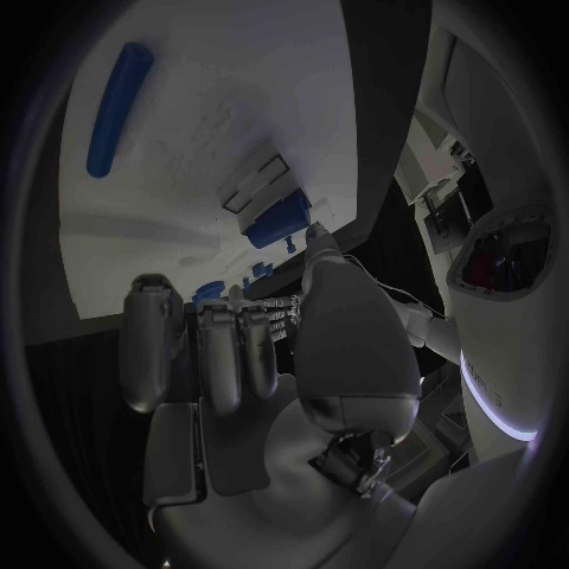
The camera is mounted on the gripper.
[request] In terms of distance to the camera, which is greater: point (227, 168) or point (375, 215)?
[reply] point (375, 215)
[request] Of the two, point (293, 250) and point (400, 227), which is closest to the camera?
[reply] point (293, 250)
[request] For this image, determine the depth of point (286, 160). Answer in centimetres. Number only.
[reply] 11.5
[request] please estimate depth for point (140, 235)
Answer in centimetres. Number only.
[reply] 9.3
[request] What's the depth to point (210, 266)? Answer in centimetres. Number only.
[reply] 22.5
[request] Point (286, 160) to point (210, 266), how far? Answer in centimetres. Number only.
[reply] 16.6
